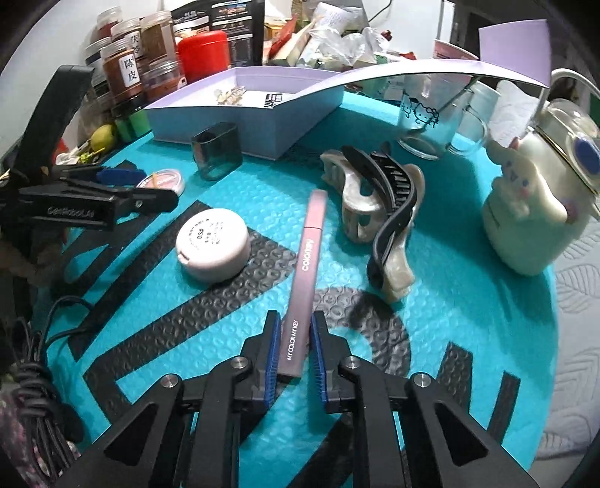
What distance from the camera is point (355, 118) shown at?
0.290m

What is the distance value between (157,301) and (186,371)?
5.3 centimetres

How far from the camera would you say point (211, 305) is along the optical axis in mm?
134

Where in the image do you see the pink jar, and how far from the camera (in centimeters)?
(212, 249), 13.2 centimeters

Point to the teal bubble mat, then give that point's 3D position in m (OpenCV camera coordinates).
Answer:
[468,300], at (0.128, 0.033, 0.133)

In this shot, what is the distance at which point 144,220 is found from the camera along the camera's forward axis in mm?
176

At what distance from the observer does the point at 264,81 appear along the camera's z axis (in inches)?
13.46

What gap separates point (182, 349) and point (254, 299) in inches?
2.17

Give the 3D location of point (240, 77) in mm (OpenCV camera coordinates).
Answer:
(-109, -355, 349)

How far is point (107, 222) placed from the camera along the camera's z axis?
0.099m

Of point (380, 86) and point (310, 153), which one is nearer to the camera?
point (310, 153)

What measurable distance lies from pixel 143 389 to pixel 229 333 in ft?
0.227

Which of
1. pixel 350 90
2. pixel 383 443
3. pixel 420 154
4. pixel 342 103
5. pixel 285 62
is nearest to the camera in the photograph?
pixel 383 443

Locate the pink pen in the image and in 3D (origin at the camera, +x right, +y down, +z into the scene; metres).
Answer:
[306,277], at (0.006, 0.013, 0.134)

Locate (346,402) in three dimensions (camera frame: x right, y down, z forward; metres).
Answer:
(0.017, 0.048, 0.064)

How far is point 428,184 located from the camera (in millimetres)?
204

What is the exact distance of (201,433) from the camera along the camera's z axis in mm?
44

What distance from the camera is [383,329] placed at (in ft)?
0.412

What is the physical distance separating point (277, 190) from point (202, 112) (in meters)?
0.132

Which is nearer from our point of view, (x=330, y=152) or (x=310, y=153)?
(x=330, y=152)
